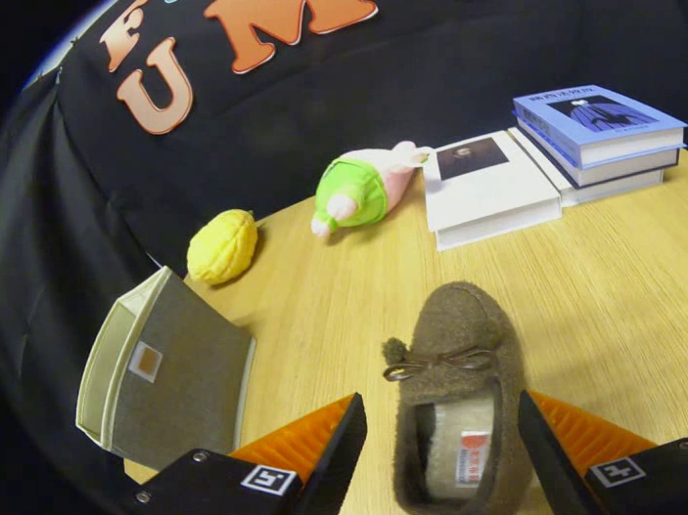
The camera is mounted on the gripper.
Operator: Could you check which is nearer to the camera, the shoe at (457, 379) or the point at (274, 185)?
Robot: The shoe at (457, 379) is nearer.
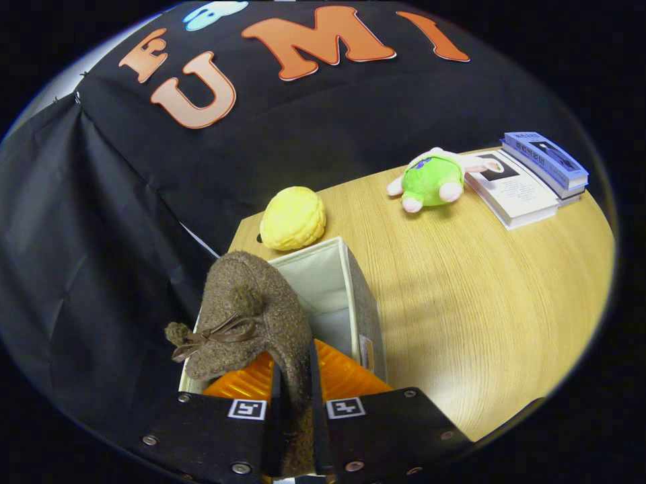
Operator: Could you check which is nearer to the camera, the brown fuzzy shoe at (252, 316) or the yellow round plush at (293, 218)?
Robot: The brown fuzzy shoe is nearer.
